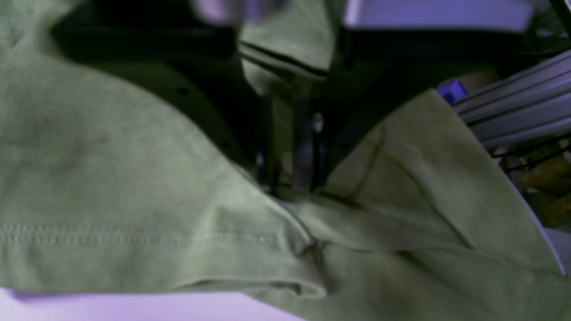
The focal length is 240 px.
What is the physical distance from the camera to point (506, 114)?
29.7cm

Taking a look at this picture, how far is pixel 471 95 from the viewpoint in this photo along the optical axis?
1.116 feet

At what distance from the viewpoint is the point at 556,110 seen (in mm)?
257

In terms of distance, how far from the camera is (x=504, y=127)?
305mm

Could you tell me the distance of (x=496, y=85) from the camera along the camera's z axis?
31.7cm

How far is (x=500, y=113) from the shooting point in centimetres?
30.0

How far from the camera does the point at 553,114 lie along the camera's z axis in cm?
26.2

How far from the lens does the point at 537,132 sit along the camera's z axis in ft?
0.930
